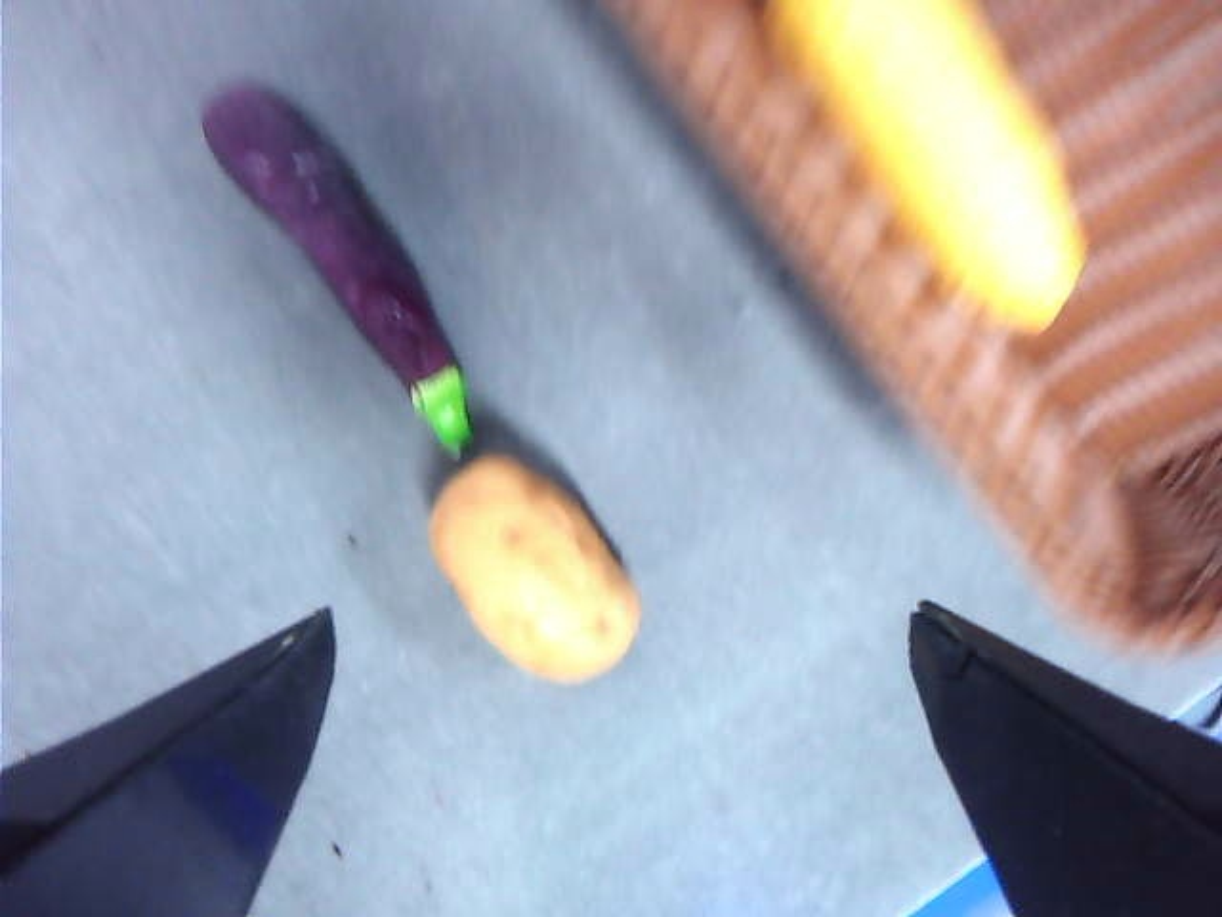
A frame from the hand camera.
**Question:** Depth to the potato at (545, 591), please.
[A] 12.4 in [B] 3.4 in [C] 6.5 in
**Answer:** A

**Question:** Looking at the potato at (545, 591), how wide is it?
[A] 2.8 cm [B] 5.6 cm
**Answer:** B

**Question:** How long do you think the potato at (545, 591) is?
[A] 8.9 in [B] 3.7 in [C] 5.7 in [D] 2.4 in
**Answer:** B

